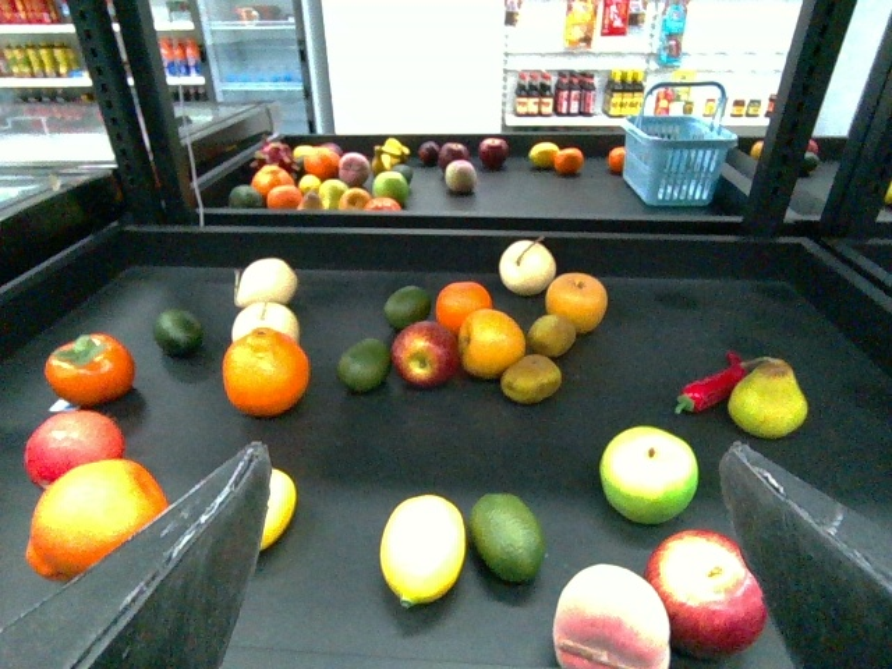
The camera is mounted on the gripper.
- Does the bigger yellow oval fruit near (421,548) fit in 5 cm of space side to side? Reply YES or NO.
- NO
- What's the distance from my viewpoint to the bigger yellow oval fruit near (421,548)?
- 17.3 in
